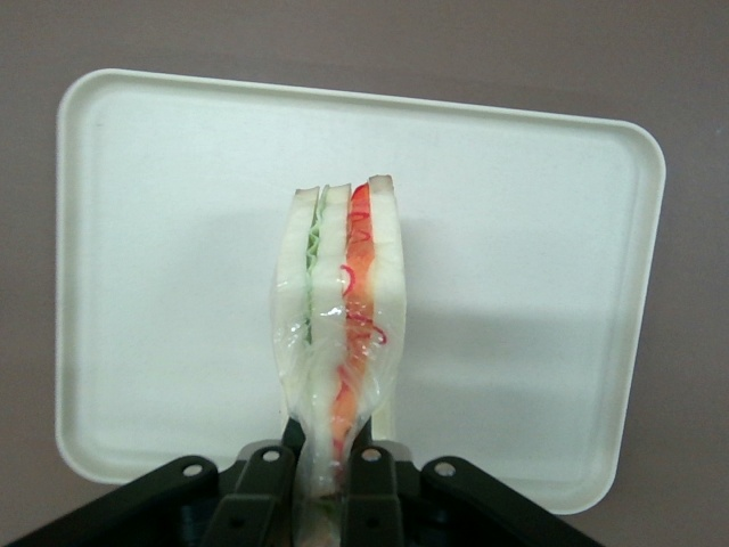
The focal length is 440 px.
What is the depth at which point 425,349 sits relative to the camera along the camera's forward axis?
300 millimetres

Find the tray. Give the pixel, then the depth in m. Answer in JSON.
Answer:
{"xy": [535, 262], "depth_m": 0.294}

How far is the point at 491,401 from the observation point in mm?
305

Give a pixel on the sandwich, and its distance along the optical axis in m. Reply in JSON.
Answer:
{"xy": [338, 320], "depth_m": 0.141}

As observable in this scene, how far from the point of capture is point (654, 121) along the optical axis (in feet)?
0.937

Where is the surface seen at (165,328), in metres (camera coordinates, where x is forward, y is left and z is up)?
(0.295, 0.135, -0.033)

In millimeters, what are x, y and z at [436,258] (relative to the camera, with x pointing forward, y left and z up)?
(293, -46, 14)

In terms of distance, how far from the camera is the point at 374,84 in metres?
0.280

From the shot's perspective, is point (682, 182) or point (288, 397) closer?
point (288, 397)

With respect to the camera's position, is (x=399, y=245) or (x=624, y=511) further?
(x=624, y=511)

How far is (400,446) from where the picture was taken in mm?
128

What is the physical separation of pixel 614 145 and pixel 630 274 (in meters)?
0.086

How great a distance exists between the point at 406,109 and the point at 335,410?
21.3cm

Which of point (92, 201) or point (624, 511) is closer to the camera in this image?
point (92, 201)

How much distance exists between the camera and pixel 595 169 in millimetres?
288

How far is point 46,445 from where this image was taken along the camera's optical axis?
304 millimetres

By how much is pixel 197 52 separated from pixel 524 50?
0.206 metres

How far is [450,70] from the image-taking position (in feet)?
0.917

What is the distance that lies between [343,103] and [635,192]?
200mm
